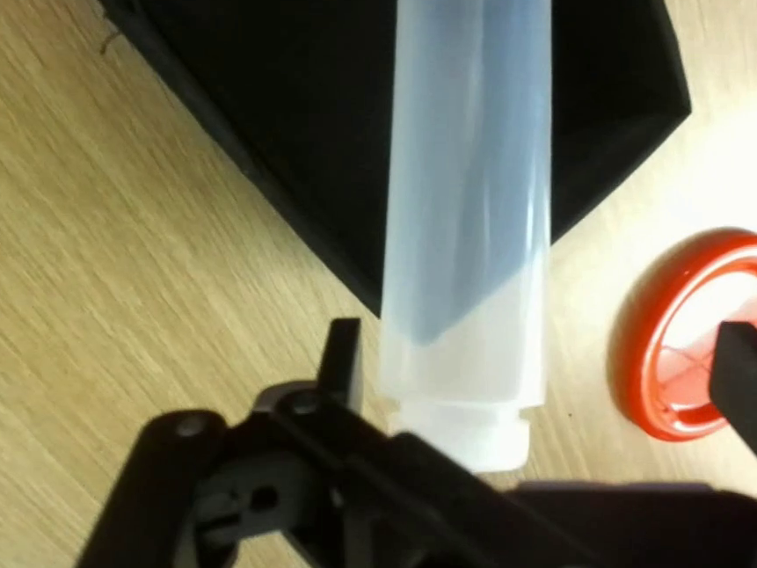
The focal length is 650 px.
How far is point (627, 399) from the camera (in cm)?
37.3
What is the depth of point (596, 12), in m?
0.228
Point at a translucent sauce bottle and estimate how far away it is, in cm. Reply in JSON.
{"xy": [462, 374], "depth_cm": 17.8}
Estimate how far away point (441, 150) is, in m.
0.178
